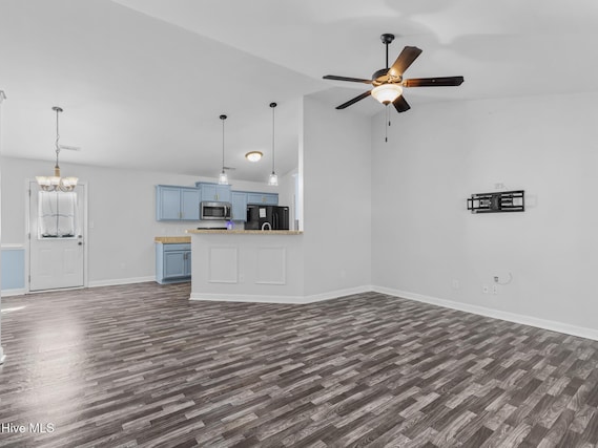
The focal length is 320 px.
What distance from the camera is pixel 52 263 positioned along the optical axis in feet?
19.3

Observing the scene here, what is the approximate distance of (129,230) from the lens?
6711mm

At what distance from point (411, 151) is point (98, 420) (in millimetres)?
5027

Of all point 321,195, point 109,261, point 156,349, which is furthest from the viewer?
point 109,261

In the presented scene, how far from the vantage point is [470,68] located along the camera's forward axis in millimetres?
3390

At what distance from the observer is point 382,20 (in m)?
2.72

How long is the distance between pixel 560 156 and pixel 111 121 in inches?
239

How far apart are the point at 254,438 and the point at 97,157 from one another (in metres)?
6.05

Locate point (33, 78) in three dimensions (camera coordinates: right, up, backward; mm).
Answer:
(-3152, 1731, -3706)

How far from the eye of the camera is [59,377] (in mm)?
2452

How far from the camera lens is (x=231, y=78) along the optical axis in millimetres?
4314

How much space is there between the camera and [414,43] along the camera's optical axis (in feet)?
9.95

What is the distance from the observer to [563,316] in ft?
11.9

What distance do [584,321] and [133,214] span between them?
7.55 m

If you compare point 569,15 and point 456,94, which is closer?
point 569,15

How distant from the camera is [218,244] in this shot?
198 inches

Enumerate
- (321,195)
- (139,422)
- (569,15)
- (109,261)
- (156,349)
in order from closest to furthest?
(139,422)
(569,15)
(156,349)
(321,195)
(109,261)

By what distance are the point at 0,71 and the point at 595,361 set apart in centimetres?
673

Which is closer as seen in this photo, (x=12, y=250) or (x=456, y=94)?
(x=456, y=94)

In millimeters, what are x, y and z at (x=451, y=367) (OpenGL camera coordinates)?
(1274, -1205, -2660)

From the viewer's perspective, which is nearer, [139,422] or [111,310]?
[139,422]

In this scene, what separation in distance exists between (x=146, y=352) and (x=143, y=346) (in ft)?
0.51

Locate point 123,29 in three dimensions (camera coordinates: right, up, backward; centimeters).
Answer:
(-182, 201, -325)
